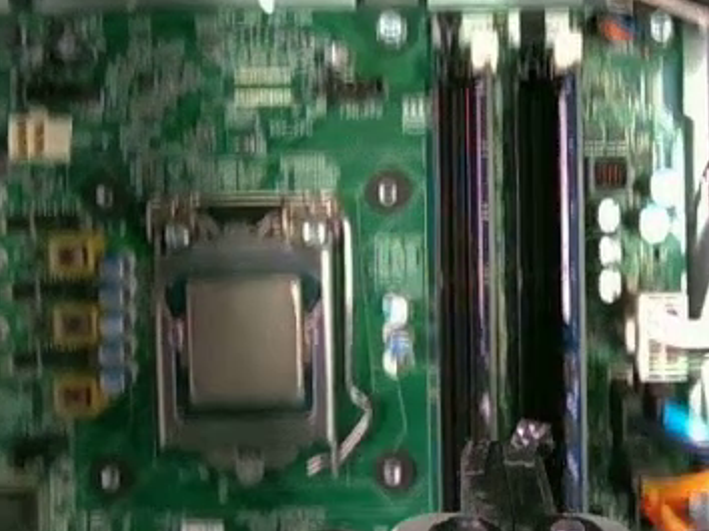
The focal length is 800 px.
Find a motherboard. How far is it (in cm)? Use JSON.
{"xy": [125, 327], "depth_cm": 20.7}
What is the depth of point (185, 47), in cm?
21.1
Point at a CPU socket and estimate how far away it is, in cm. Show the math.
Position in the image: (249, 267)
Opposite edges: (246, 198), (258, 460)
Size in the image = √((258 − 246)² + (460 − 198)²) = 262 px
Physical size ≈ 6.9 cm
Distance from the camera = focal length × physical size / size in the image = 800 × 6.9 / 262 = 21.1 cm
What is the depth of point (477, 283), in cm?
20.9
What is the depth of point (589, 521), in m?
0.111
